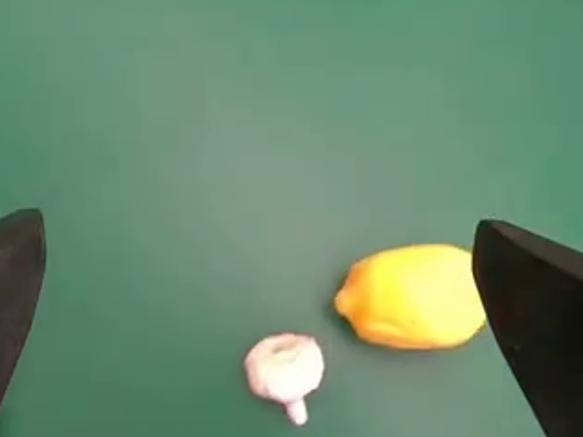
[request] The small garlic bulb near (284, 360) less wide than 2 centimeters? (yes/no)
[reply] No.
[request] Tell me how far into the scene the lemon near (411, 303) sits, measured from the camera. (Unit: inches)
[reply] 10.2 inches.
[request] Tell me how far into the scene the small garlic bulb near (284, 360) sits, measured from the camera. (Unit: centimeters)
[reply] 27.2 centimeters.
